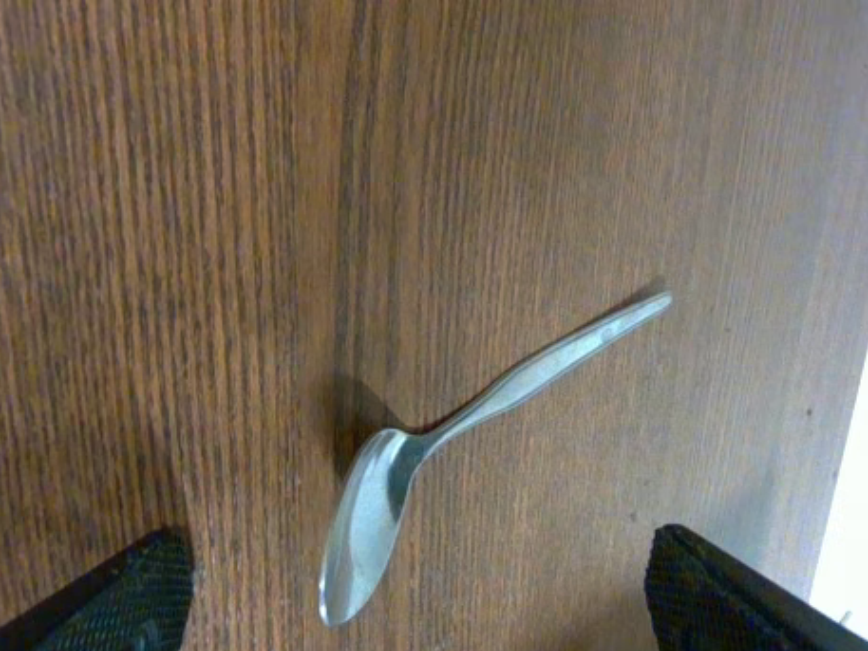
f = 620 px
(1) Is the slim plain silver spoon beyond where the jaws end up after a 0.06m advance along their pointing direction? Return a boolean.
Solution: false
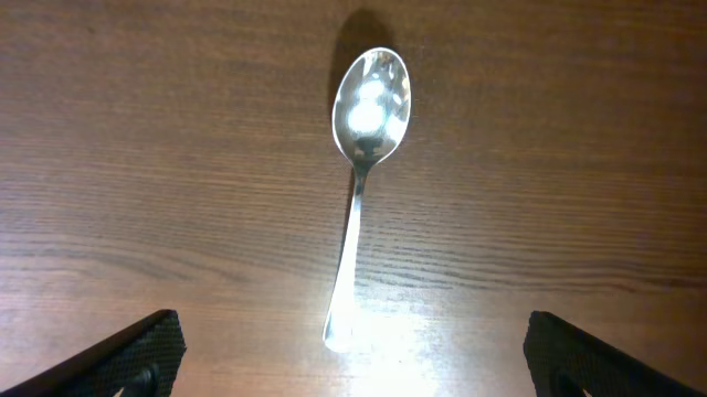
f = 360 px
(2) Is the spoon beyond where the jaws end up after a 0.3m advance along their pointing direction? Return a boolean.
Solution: false
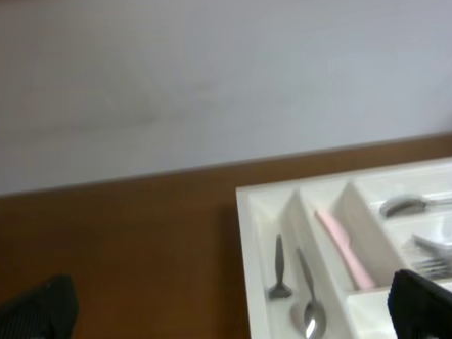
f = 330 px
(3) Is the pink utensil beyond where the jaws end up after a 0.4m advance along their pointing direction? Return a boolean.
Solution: false
